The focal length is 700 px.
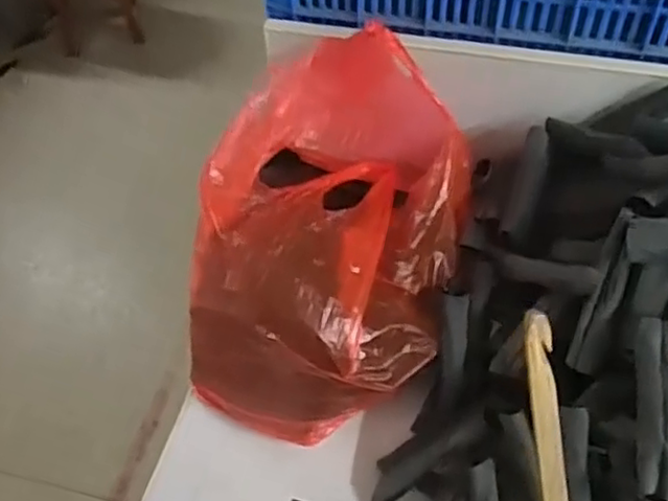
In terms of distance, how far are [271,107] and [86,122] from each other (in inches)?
64.34

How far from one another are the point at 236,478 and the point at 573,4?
0.628 m

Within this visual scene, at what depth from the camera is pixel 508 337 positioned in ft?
2.325

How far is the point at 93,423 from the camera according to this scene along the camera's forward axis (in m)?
1.673

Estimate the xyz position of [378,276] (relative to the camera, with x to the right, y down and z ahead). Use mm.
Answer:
(47, 28, 743)

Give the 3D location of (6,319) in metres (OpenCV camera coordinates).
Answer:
(-0.941, 0.201, 2.018)

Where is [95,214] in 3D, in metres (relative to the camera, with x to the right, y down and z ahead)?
(-0.712, -0.103, 2.113)

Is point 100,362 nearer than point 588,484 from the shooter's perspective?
No

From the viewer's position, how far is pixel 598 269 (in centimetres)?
64.9

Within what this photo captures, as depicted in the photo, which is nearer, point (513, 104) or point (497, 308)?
point (497, 308)

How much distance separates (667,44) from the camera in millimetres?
773

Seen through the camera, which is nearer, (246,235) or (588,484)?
(588,484)

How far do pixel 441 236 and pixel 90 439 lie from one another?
4.040 feet

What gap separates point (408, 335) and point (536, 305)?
135 millimetres

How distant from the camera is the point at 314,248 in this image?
2.360 ft

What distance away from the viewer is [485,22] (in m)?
0.811

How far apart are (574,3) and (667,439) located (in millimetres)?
466

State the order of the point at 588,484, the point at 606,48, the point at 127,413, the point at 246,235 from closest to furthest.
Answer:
the point at 588,484 < the point at 246,235 < the point at 606,48 < the point at 127,413

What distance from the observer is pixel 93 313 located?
2032 millimetres

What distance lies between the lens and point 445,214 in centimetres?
75.0

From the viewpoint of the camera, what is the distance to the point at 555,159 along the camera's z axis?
0.784 meters

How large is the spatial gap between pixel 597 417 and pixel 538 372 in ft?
1.184

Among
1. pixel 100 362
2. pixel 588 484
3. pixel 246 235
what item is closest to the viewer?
pixel 588 484
